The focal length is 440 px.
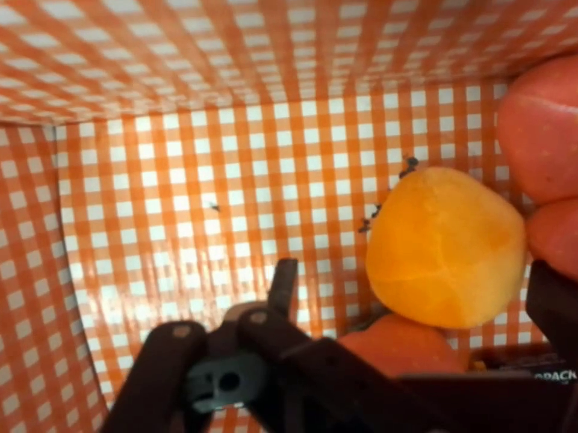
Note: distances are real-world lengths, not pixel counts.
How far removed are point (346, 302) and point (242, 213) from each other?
0.063 metres

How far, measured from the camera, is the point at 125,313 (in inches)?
8.30

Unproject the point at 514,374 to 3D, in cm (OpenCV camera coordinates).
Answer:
(5.0, 3.5, 9.3)

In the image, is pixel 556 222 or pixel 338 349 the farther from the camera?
pixel 556 222

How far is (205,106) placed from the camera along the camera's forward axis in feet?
0.596

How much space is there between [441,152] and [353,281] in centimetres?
7.0

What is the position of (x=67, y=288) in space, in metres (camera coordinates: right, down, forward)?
(-0.098, 0.032, 0.207)

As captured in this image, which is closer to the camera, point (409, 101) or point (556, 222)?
point (556, 222)

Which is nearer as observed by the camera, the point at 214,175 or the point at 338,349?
the point at 338,349

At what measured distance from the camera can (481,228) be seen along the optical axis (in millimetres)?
151

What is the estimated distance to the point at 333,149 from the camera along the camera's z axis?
19.0cm

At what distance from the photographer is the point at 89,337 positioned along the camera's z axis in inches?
8.46

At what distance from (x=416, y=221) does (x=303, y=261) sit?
0.061 m

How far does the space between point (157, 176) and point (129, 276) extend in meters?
0.048

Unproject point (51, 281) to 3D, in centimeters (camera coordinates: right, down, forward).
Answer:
(-10.1, 2.8, 19.9)

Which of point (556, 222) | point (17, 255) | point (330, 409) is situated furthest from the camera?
point (17, 255)

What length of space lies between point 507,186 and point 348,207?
70 mm

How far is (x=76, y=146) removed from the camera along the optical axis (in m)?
0.197

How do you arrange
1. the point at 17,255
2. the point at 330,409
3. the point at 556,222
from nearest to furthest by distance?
the point at 330,409, the point at 556,222, the point at 17,255

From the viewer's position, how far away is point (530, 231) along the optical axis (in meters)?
0.153

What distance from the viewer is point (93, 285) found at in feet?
0.685

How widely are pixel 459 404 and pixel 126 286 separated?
0.536 ft

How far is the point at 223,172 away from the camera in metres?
0.195
